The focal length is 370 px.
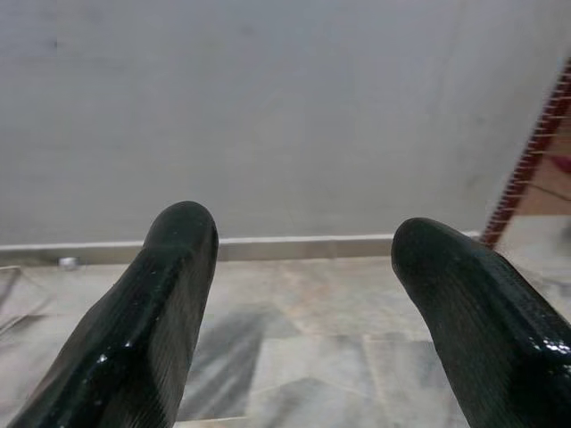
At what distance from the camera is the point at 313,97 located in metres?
0.877

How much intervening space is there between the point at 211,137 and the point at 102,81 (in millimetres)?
273

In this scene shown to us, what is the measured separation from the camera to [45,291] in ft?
3.462

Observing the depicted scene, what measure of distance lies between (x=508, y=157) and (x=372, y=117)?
42.4 centimetres

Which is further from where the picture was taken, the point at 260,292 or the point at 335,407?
the point at 260,292

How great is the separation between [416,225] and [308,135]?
852 mm

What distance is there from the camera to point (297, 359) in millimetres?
916

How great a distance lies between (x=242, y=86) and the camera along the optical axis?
2.791ft

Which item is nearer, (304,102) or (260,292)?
(304,102)

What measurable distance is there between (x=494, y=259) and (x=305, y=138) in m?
0.884

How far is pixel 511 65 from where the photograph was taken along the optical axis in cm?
85.9

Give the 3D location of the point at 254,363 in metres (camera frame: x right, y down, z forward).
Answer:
(-0.086, 0.376, 0.907)

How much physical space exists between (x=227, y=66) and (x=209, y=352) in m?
0.700

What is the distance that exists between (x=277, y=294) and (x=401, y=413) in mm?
436

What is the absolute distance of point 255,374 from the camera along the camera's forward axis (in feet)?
2.907

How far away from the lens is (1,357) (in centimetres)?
89.0

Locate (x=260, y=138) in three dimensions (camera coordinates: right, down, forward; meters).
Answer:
(-0.071, -0.189, 0.925)

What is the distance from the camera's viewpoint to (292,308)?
103.1 cm

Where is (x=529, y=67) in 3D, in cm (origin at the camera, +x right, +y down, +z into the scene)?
(57.4, -34.8, 86.3)

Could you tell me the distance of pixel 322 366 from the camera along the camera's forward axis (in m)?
0.906

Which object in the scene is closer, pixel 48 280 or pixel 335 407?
pixel 335 407
